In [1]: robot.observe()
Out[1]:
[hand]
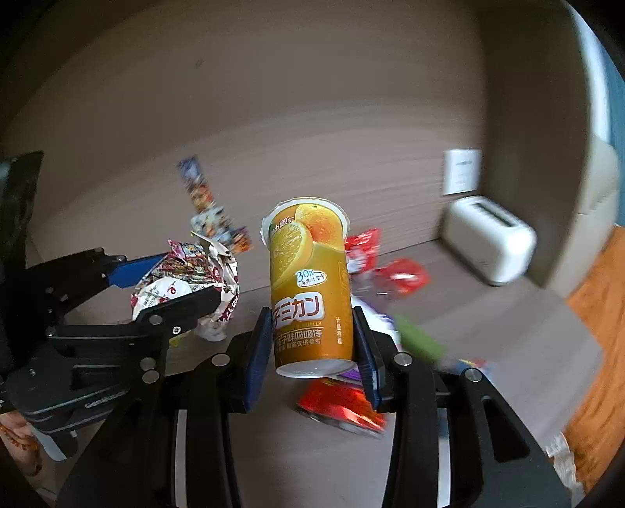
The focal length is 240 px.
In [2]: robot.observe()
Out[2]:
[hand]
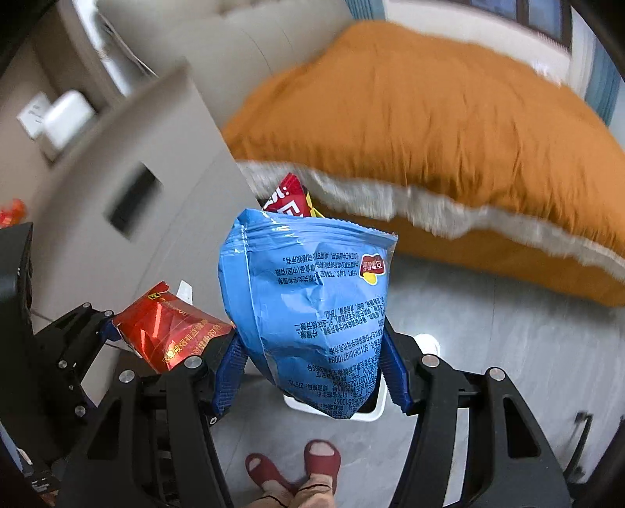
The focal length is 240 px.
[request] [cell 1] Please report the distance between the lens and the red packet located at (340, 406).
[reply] The depth is 199 mm.
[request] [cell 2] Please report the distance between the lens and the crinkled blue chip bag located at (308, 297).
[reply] It's about 81 mm away.
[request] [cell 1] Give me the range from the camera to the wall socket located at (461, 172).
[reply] Close to 366 mm.
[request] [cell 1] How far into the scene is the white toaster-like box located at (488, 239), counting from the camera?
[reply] About 309 mm from the camera.
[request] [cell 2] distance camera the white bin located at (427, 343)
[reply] I'd say 689 mm.
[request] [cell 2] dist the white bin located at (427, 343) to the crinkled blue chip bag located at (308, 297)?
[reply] They're about 769 mm apart.
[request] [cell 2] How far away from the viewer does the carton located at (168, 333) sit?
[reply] About 115 mm.
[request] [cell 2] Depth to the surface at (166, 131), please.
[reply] Somewhere near 219 mm.
